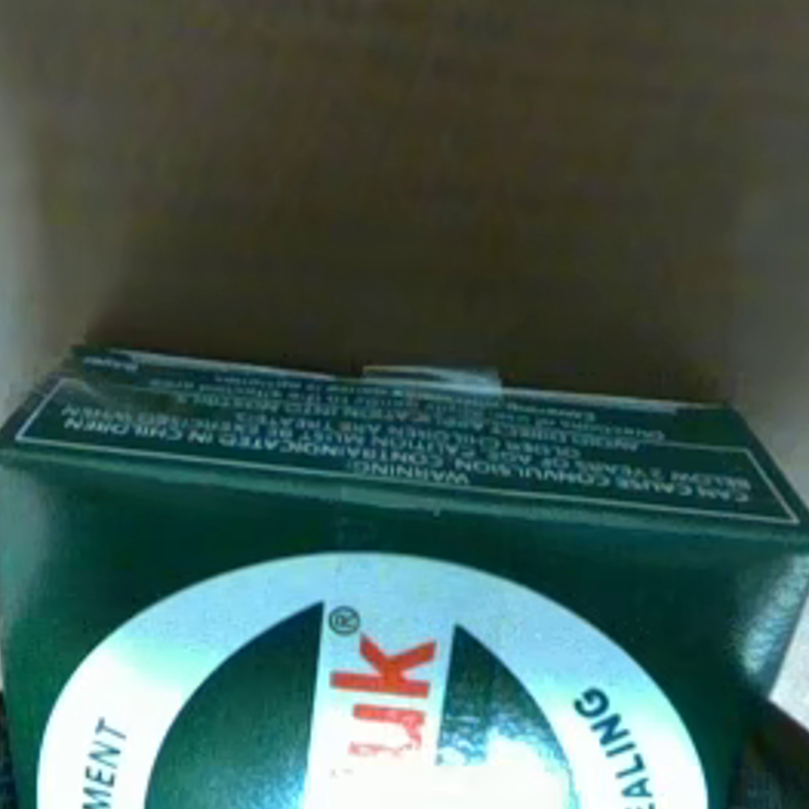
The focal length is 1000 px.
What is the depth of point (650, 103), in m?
0.08
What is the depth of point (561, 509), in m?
0.07
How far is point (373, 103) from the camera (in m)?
0.08
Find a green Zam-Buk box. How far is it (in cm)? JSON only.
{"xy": [401, 601], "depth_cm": 7.1}
